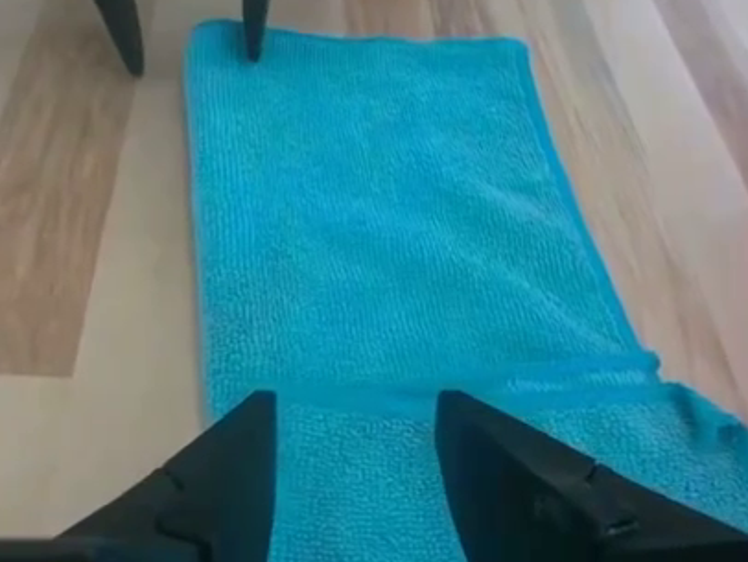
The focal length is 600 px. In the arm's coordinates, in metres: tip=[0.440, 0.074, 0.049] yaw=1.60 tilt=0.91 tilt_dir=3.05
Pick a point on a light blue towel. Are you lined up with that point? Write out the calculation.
Light blue towel: pixel (406, 281)
Where the gripper would land if lowered vertically: (305, 497)
Error right in the picture ≈ 0.034 m
Error up in the picture ≈ 0.074 m
Picture right, in the arm's axes = (cos(yaw), sin(yaw)) = (cos(1.60), sin(1.60)) = (-0.029, 1.000)
Picture up, in the arm's axes = (-sin(yaw), cos(yaw)) = (-1.000, -0.029)
Move = error right · picture right + error up · picture up = 0.034 · (-0.029, 1.000) + 0.074 · (-1.000, -0.029) = (-0.075, 0.032) m
Goal = tip + move = (0.440, 0.074) + (-0.075, 0.032) = (0.365, 0.106) m
Length of the move = √((-0.075)² + 0.032²) = 0.082 m
Lined up (within 0.02 m)? 0.082 ≥ 0.02, so no
